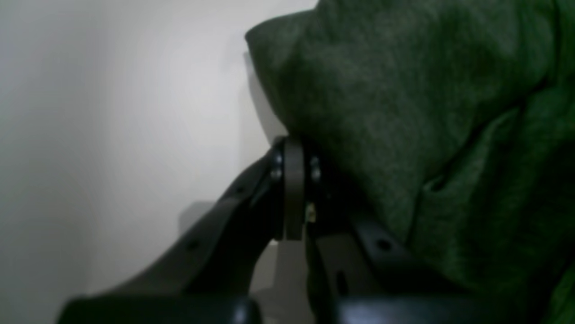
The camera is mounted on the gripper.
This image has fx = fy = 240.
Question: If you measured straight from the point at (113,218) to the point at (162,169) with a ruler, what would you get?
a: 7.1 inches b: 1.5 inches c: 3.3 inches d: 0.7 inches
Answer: b

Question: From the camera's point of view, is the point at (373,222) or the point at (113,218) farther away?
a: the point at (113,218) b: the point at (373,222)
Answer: a

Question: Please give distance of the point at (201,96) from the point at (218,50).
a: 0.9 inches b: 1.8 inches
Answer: a

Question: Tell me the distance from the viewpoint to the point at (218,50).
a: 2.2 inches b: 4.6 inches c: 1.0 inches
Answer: b

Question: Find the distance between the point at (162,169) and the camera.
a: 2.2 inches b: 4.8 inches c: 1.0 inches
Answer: b

